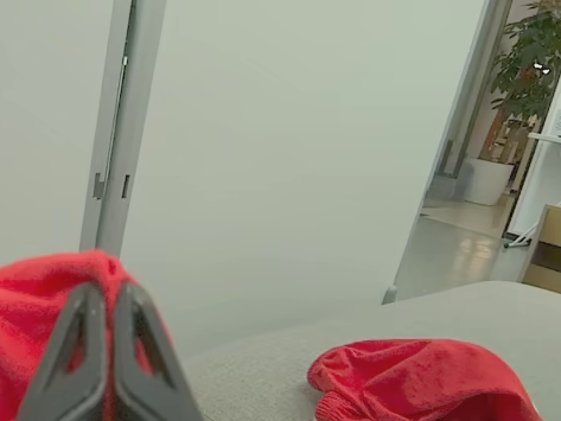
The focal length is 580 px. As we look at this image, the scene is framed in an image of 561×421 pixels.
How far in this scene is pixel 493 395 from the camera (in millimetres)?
508

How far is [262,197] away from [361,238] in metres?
0.391

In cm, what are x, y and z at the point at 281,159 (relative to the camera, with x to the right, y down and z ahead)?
(-0.1, -8.9, 109.1)

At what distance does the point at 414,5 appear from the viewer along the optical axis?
1.269 meters

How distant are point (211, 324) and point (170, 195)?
300 mm

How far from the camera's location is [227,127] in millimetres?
955

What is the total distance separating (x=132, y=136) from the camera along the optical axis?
2.659ft

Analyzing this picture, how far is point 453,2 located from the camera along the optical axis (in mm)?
1378

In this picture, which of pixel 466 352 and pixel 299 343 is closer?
pixel 466 352

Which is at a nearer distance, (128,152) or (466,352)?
(466,352)

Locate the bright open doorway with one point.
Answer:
(534, 18)

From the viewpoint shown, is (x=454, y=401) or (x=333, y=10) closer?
(x=454, y=401)

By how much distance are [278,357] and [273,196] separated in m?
0.464

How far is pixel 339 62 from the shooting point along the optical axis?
1.135 meters

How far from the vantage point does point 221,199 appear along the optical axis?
99.4 centimetres

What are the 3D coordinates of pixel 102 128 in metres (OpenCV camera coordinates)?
(-0.231, -0.113, 0.764)

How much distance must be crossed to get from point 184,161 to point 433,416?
531 mm

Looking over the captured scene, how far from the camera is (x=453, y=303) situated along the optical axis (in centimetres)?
107.4
